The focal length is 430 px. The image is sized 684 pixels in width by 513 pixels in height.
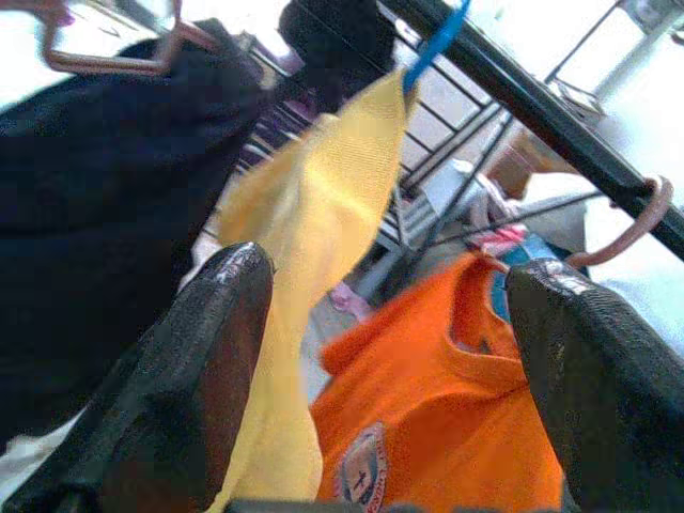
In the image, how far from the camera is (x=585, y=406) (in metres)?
0.072

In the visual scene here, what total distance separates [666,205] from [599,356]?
0.249 metres

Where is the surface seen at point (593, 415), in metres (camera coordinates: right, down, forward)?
(0.040, 0.026, 0.070)

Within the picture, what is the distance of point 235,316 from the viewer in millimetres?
74

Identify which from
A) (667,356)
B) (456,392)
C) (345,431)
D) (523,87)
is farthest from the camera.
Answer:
(345,431)

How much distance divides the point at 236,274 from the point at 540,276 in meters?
0.060

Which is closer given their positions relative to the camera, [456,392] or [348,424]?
[456,392]

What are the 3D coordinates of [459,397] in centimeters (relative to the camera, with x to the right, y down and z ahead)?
(8.6, 10.6, 32.0)

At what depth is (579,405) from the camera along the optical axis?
0.073 metres

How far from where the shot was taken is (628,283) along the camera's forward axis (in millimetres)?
780

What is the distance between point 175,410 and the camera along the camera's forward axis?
0.191 ft

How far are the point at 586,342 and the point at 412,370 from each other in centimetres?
30.6

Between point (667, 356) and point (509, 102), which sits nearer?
point (667, 356)

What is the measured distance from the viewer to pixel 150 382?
2.31 inches

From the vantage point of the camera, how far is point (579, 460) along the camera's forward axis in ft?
0.241

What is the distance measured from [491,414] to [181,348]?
0.297m

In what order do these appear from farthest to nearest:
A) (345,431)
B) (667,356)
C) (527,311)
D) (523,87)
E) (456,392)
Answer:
(345,431) → (456,392) → (523,87) → (527,311) → (667,356)

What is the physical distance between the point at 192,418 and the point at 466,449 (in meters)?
0.299

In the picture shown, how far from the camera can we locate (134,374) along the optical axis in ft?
0.199

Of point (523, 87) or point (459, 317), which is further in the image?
point (459, 317)

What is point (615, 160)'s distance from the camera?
10.15 inches

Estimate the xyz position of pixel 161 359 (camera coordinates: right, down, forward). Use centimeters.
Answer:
(-2.6, 1.5, 6.2)
